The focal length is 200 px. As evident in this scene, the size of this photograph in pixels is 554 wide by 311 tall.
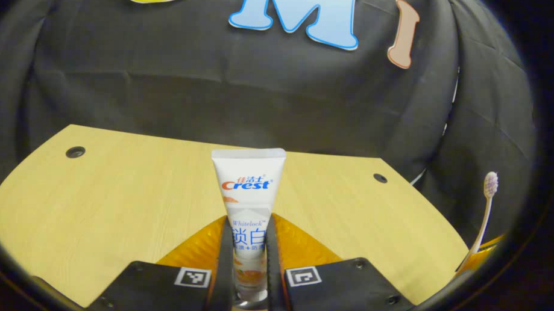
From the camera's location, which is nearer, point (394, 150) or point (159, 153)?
point (159, 153)

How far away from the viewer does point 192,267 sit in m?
0.075

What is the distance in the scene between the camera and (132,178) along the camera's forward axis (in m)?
0.288

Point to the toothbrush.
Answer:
[486,210]

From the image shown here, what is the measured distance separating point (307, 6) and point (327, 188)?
0.570 meters

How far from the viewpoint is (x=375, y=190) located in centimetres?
50.6

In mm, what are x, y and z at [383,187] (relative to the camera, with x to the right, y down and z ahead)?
(333, 119, 532)

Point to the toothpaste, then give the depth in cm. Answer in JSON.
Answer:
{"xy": [249, 198], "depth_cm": 10.8}

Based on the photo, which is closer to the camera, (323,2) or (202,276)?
(202,276)

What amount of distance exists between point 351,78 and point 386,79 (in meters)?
0.134

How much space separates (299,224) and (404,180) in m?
0.536

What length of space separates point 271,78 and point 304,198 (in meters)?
0.361

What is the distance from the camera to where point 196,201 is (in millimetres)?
304

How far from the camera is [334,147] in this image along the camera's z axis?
0.679m

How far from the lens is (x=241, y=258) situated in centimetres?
11.9

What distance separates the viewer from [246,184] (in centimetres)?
10.3

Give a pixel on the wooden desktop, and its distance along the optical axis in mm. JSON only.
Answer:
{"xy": [116, 198], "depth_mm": 233}

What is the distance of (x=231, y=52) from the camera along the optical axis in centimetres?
42.0

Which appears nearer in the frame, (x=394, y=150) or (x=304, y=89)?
(x=304, y=89)

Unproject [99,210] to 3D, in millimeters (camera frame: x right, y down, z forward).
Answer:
(-269, 111, 193)
